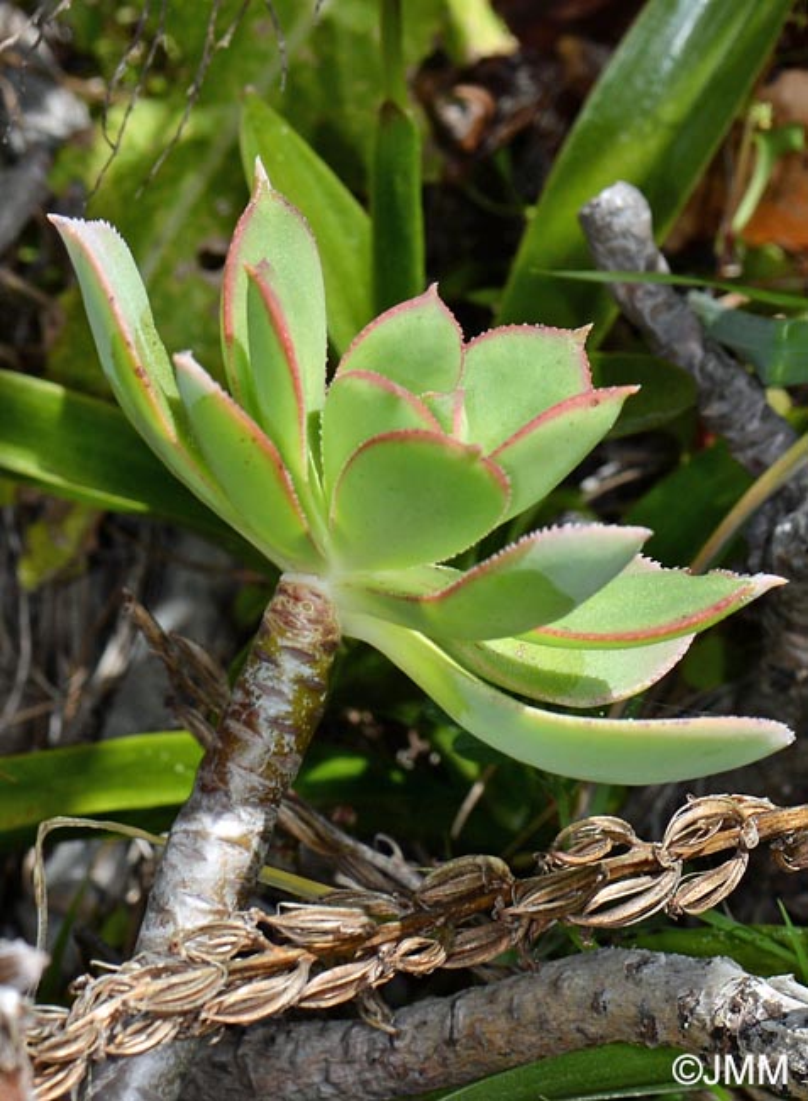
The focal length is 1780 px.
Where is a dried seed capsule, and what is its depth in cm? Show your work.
Location: (322, 925)
Opposite edges: (265, 922), (375, 927)
Size in the image = sqrt((375 - 265)^2 + (927 - 922)^2) = 110 px
Real size: about 1.5 cm
Depth = focal length * real size / size in the image = 1780 * 1.5 / 110 = 24.3 cm
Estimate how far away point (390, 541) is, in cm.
23.6
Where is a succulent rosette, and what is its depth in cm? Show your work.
Location: (426, 495)
Opposite edges: (55, 221), (751, 759)
Size in the image = sqrt((751 - 55)^2 + (759 - 221)^2) = 880 px
Real size: about 11.9 cm
Depth = focal length * real size / size in the image = 1780 * 11.9 / 880 = 24.1 cm
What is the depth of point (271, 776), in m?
0.247
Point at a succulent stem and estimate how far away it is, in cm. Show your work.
Location: (232, 798)
Opposite edges: (121, 1098), (314, 580)
Size in the image = sqrt((314 - 121)^2 + (1098 - 580)^2) = 553 px
Real size: about 7.7 cm
Depth = focal length * real size / size in the image = 1780 * 7.7 / 553 = 24.8 cm
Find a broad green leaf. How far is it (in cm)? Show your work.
Location: (573, 732)
Opposite edges: (346, 630), (790, 742)
Size in the image = sqrt((790 - 346)^2 + (742 - 630)^2) = 458 px
Real size: about 6.0 cm
Depth = focal length * real size / size in the image = 1780 * 6.0 / 458 = 23.3 cm
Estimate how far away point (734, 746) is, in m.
0.228
